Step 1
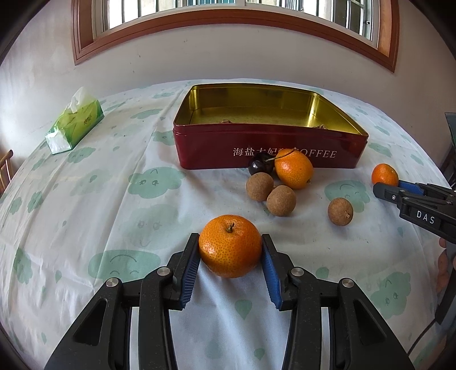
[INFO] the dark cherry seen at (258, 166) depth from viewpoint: 15.8 cm.
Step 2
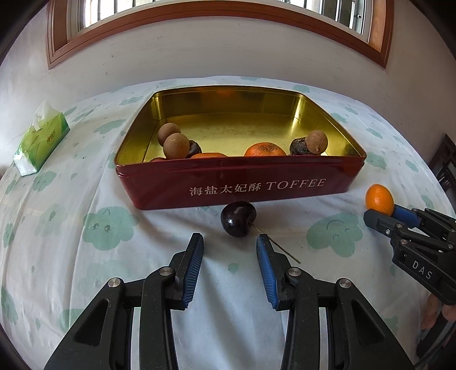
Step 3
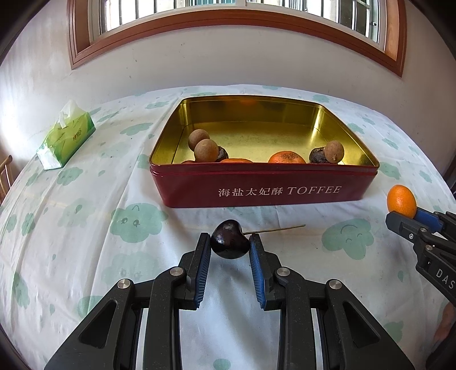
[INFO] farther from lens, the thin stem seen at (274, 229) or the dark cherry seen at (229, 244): The thin stem.
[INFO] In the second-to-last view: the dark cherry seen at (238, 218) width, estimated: 2.4 cm.
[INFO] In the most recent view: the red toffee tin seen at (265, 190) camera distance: 15.0 cm.
